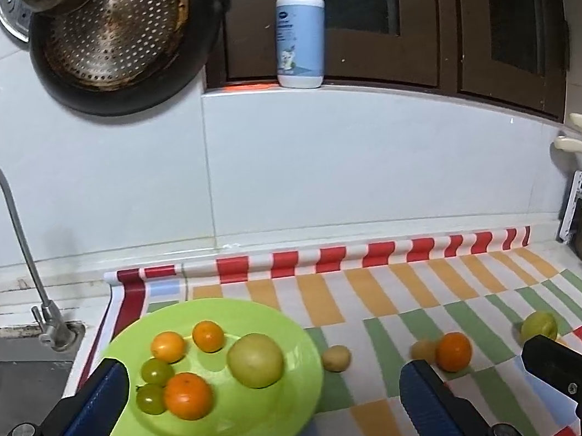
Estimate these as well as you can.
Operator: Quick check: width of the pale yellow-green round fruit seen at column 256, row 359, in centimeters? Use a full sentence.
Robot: From the image, the width of the pale yellow-green round fruit seen at column 256, row 359 is estimated at 4.8 cm.
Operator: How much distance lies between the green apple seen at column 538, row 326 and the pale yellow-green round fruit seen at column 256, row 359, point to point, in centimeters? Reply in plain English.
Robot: Straight-line distance, the green apple seen at column 538, row 326 to the pale yellow-green round fruit seen at column 256, row 359: 31.9 cm.
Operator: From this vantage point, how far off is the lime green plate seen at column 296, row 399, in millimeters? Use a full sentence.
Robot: The distance between the lens and the lime green plate seen at column 296, row 399 is 276 mm.
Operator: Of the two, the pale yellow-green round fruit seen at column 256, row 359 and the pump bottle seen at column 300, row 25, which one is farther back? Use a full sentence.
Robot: From the camera's viewpoint, the farther of the pale yellow-green round fruit seen at column 256, row 359 and the pump bottle seen at column 300, row 25 is the pump bottle.
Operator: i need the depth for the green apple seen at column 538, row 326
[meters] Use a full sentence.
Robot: The depth of the green apple seen at column 538, row 326 is 0.286 m.
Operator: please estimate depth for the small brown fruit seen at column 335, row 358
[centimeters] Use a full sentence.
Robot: The estimated depth of the small brown fruit seen at column 335, row 358 from the camera is 31.0 cm.
